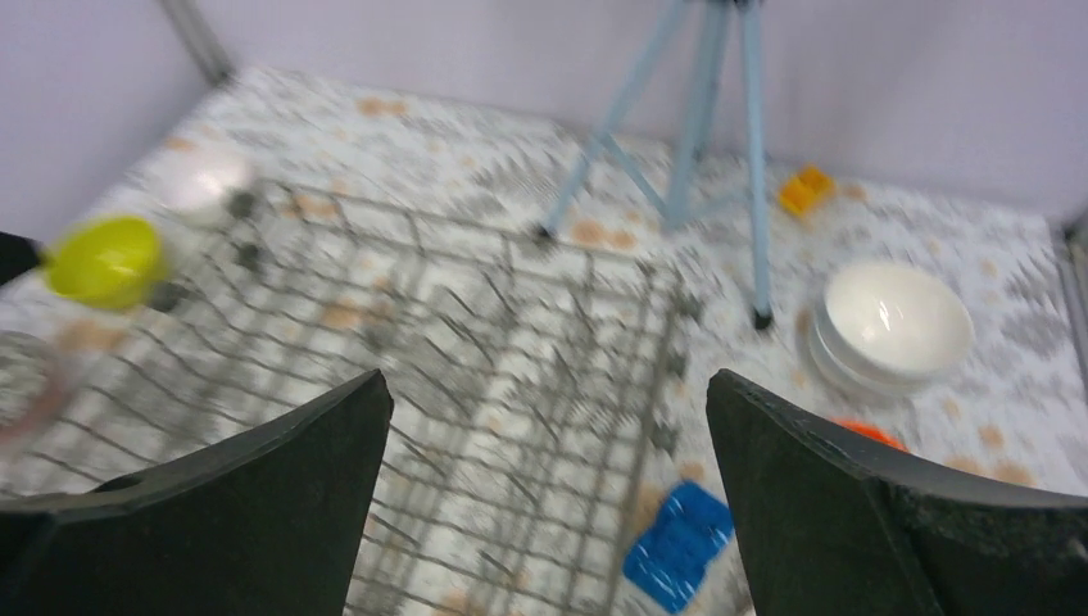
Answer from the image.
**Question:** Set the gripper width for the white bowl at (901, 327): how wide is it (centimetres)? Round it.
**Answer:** 12

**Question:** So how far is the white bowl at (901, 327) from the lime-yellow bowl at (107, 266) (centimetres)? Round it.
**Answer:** 81

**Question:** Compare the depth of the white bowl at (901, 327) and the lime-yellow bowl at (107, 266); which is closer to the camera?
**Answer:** white bowl

